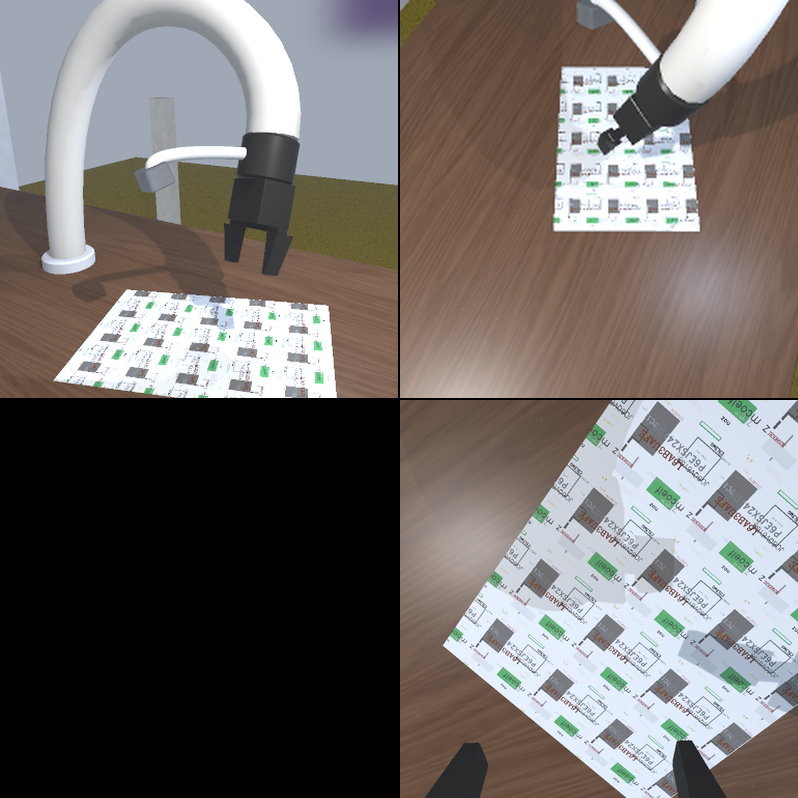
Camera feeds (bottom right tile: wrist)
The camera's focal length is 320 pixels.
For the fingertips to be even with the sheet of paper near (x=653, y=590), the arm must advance 10 centimeters.
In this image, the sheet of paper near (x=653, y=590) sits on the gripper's right.
